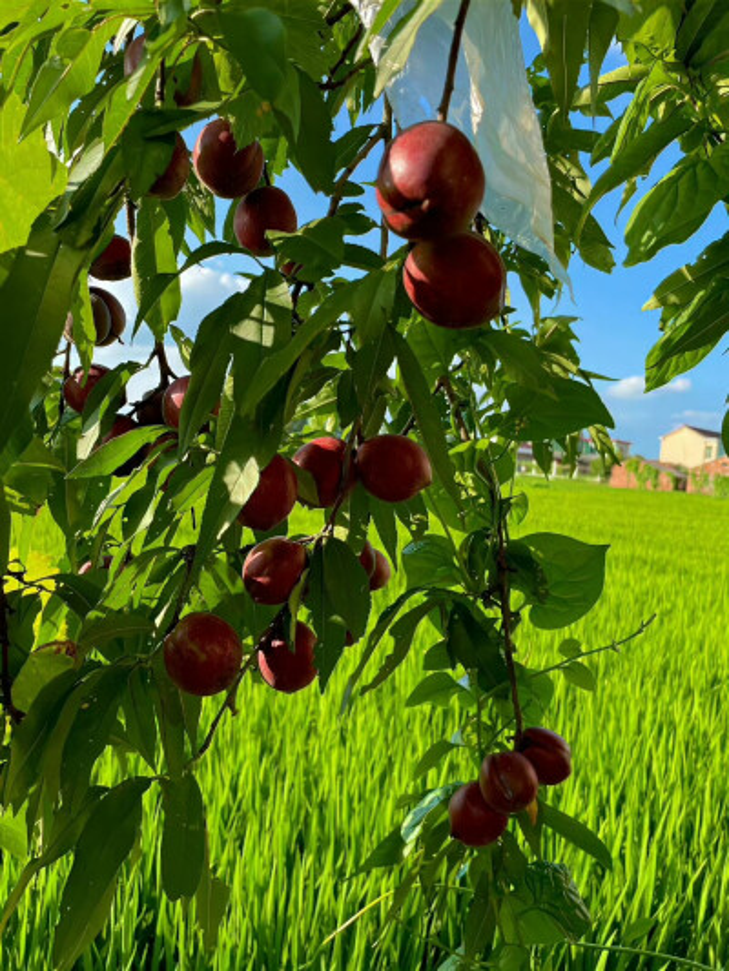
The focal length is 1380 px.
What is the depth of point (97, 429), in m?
1.011
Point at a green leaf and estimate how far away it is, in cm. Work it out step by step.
Pixel: (425, 416)
Edges: (394, 330), (458, 507)
Size in the image = √((458 − 394)² + (507 − 330)²) = 188 px
Physical size ≈ 10.6 cm
Depth = focal length × physical size ÷ size in the image = 1380 × 10.6 ÷ 188 = 77.8 cm
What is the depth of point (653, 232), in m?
1.009
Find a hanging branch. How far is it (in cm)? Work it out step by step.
Pixel: (507, 625)
Edges: (498, 511), (518, 740)
Size in the image = √((518 − 498)² + (740 − 511)²) = 230 px
Physical size ≈ 18.9 cm
Depth = focal length × physical size ÷ size in the image = 1380 × 18.9 ÷ 230 = 113.4 cm
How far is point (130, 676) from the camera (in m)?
0.910
